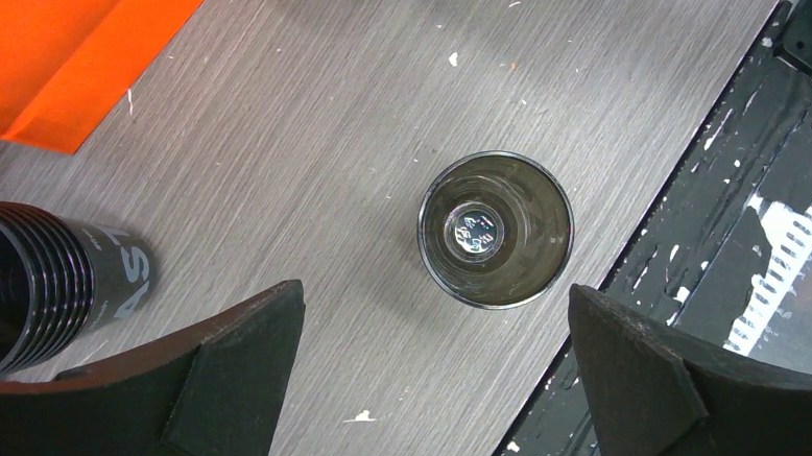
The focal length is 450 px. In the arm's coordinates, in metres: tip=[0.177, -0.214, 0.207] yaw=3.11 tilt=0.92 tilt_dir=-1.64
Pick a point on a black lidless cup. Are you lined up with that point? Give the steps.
Black lidless cup: pixel (75, 265)
Going straight down, the gripper lands at: (427, 277)
Offset right in the picture ≈ -0.180 m
Offset up in the picture ≈ 0.006 m
Picture right, in the arm's axes = (cos(yaw), sin(yaw)) = (cos(3.11), sin(3.11)) = (-1.000, 0.032)
Picture up, in the arm's axes = (-sin(yaw), cos(yaw)) = (-0.032, -1.000)
Move = offset right × picture right + offset up × picture up = -0.180 × (-1.000, 0.032) + 0.006 × (-0.032, -1.000) = (0.180, -0.012) m
New position = tip + move = (0.177, -0.214) + (0.180, -0.012) = (0.357, -0.226) m
Distance to move = √(0.180² + (-0.012)²) = 0.180 m
Lined up (within 0.02 m)? 0.180 ≥ 0.02, so no
